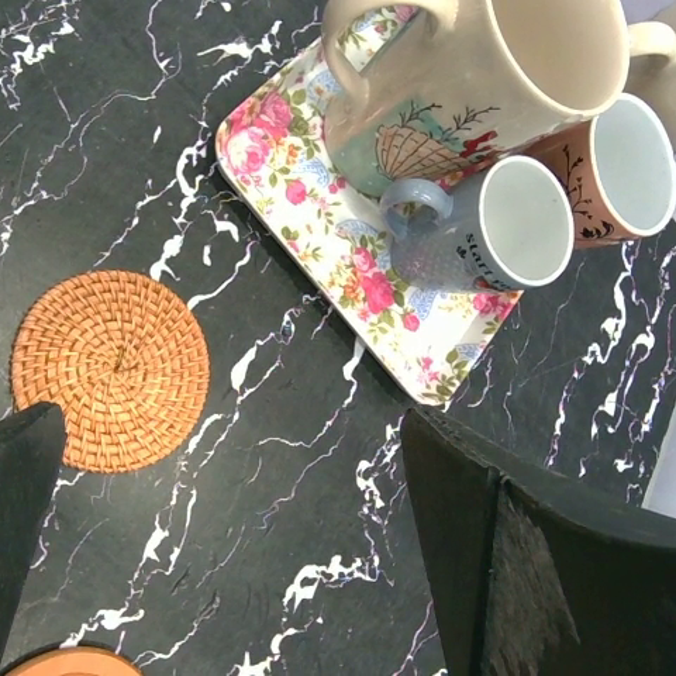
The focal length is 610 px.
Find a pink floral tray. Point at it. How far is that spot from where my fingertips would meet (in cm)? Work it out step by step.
Where the fingertips would meet: at (228, 416), depth ≈ 14.9 cm
Pink floral tray: at (427, 330), depth ≈ 39.3 cm
Ahead = object depth - fingertip depth = 39.3 - 14.9 = 24.4 cm
Right of the fingertips ≈ 11.5 cm
Down from the fingertips ≈ -2.7 cm
Straight-line distance = √(ahead² + right² + down²) = √(24.4² + 11.5² + (-2.7)²) = 27.1 cm
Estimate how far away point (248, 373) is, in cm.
33.6
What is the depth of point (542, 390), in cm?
44.2
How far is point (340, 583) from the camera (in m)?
0.349
